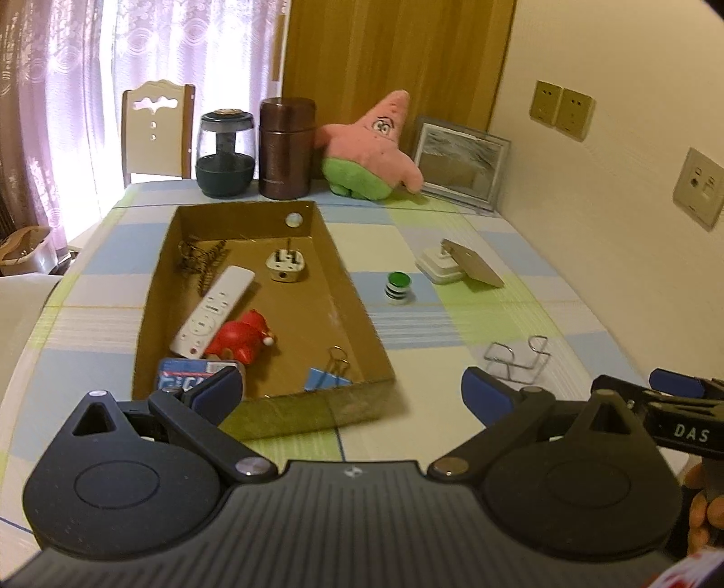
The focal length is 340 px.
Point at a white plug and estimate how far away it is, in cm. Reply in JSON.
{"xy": [286, 266], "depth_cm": 43.7}
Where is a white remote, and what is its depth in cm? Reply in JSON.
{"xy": [213, 310], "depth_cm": 35.9}
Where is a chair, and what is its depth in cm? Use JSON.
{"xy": [156, 131], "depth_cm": 106.2}
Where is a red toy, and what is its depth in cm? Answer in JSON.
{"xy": [242, 337], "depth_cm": 30.8}
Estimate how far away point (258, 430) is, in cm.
26.0
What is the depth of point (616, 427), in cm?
6.6
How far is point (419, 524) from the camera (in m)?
0.045
